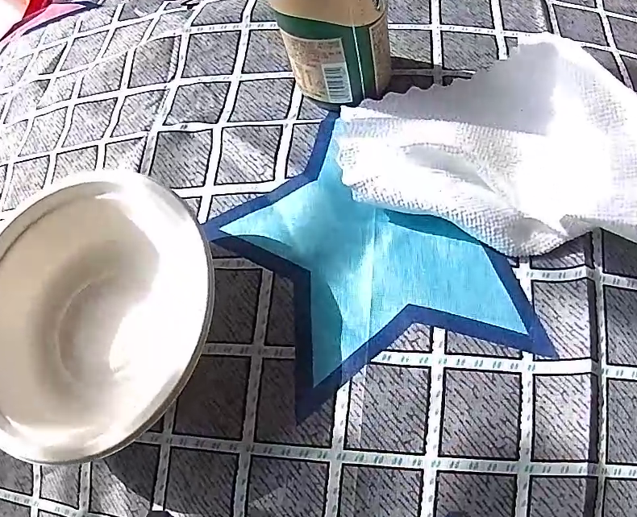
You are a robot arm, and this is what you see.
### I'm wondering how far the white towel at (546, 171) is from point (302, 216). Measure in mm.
Approximately 119 mm.

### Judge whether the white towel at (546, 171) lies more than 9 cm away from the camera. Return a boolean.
true

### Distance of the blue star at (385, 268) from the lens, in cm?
The blue star at (385, 268) sits about 22.6 cm away.

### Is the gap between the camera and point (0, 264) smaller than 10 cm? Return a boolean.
false

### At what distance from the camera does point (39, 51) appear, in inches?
15.0 in, roughly.

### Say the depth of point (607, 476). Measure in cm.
Approximately 16.9 cm.

